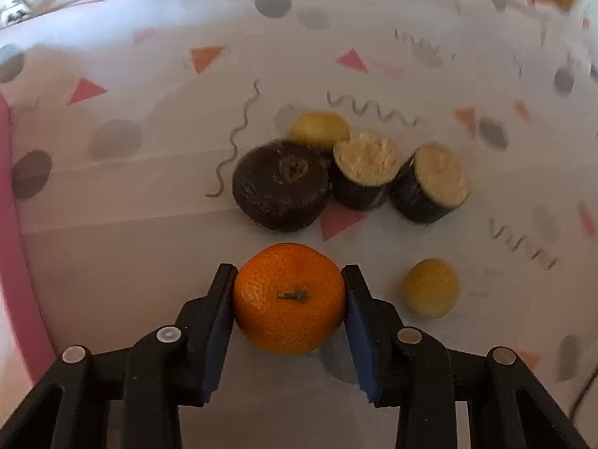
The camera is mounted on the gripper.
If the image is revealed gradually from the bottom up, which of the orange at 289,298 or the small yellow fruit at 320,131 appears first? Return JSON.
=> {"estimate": "the orange"}
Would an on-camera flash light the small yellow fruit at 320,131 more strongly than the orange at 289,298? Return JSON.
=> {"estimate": "no"}
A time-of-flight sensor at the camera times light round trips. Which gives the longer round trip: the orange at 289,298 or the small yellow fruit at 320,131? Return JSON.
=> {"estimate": "the small yellow fruit"}
